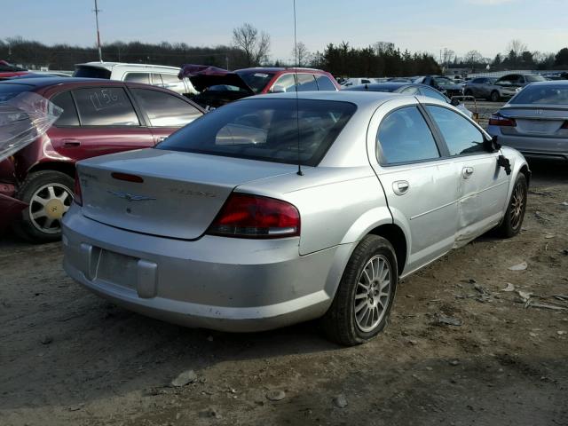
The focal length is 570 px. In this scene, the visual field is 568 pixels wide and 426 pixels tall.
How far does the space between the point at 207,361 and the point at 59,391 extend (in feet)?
2.61

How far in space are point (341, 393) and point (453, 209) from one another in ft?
6.40

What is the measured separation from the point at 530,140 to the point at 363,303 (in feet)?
21.9

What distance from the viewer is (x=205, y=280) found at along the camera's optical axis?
2857mm

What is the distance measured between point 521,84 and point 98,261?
36.3 m

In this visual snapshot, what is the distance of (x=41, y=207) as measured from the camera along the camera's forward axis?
5504mm

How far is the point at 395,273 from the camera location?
12.2 feet

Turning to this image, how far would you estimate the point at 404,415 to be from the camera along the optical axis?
2.79 metres

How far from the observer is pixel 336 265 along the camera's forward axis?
3.17 m

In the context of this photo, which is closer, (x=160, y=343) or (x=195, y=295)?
(x=195, y=295)

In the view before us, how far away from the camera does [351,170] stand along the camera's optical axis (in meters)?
3.40

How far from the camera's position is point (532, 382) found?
313 centimetres

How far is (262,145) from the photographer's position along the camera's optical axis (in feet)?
12.0

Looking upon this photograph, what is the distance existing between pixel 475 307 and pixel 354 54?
53212 mm

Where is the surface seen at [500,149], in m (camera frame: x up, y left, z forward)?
(0.59, -2.00, 5.31)

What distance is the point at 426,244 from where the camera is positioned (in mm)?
4070

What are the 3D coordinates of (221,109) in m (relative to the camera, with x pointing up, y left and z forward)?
(0.78, 0.47, 4.34)

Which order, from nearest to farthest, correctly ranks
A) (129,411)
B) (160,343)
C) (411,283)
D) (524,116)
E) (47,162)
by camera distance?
(129,411)
(160,343)
(411,283)
(47,162)
(524,116)

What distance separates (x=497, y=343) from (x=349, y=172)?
143 cm

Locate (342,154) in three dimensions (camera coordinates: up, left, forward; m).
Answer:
(0.35, -0.35, 3.43)

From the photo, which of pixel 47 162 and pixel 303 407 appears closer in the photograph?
pixel 303 407

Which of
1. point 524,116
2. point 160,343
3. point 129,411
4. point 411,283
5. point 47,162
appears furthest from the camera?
point 524,116

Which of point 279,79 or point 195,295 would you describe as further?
point 279,79
